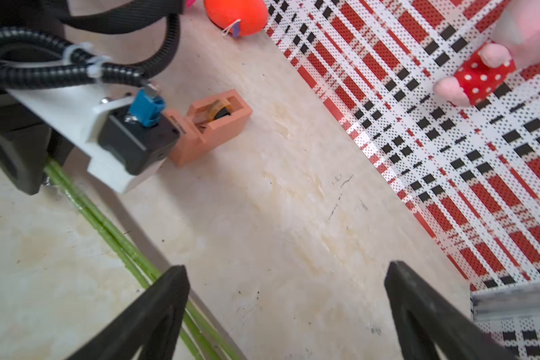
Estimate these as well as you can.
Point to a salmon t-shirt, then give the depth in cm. Not visible.
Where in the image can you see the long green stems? x=112, y=235
